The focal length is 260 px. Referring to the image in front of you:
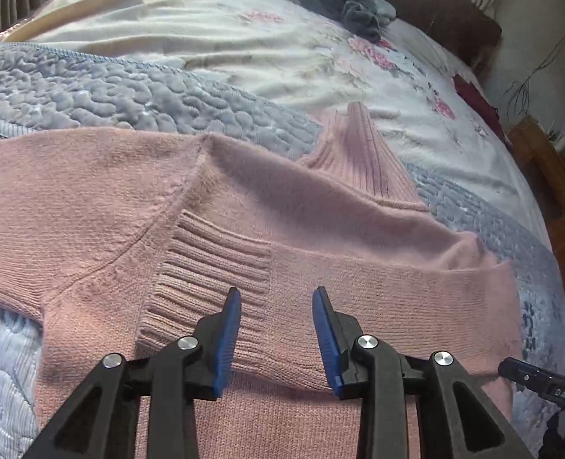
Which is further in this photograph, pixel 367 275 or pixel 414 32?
pixel 414 32

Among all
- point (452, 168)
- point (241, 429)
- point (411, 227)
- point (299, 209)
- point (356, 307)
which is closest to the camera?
point (241, 429)

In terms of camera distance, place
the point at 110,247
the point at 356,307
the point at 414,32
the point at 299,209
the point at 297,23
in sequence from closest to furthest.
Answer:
the point at 110,247
the point at 356,307
the point at 299,209
the point at 297,23
the point at 414,32

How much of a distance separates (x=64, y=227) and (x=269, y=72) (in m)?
0.32

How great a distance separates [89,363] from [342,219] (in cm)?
22.1

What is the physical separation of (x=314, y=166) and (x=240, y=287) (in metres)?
0.14

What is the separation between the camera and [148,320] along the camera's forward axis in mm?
119

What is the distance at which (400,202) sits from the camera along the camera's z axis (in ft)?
0.85

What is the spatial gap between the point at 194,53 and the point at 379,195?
0.996 ft

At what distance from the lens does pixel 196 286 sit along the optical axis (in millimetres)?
146

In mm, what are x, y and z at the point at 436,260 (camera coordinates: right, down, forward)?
(179, 36, 260)

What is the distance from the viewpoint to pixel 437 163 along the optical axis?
1.215 ft

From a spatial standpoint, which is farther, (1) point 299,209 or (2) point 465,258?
(2) point 465,258

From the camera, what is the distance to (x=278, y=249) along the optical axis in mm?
192

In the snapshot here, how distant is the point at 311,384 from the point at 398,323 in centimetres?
9.9

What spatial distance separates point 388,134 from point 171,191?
0.33 metres

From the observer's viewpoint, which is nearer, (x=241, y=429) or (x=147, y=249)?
(x=241, y=429)

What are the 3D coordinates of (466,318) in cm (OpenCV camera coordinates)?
(20.1, 9.6, 21.6)

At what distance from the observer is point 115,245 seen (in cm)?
14.0

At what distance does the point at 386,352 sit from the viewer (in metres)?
0.07

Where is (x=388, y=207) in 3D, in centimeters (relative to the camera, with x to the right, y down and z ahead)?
(10.9, -2.3, 25.0)

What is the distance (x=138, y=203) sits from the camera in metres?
0.16

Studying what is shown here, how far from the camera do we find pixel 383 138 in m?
0.35
